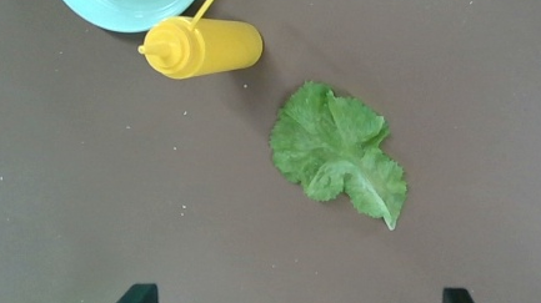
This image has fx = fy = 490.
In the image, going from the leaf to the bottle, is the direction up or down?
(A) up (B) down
A
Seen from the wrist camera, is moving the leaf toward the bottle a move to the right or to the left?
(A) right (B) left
B
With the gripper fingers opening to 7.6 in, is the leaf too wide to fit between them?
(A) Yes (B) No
B
